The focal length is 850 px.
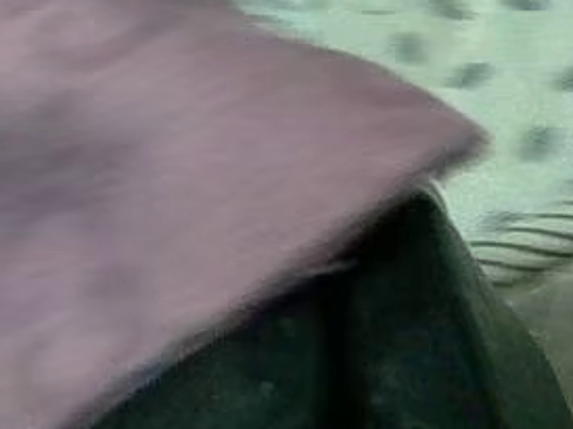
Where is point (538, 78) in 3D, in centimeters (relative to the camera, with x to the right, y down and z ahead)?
(5.2, -2.9, 17.9)

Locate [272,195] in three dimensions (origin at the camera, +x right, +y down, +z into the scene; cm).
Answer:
(-0.1, -0.2, 6.7)

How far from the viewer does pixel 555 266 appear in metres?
0.16

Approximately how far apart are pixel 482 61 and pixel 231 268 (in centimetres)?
12.9

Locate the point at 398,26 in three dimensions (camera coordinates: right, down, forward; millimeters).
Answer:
(25, -42, 187)

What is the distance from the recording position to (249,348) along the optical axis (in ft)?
0.21

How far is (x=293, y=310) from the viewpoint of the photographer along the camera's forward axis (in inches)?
2.61

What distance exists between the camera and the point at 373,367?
6.4 centimetres

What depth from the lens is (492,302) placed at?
0.07 m

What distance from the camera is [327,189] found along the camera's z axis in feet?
0.22

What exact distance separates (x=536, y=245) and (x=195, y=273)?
0.365 ft

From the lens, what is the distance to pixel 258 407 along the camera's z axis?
0.205 ft

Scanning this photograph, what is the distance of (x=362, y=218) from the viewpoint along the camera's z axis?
68 mm

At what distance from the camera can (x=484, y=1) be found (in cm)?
18.8
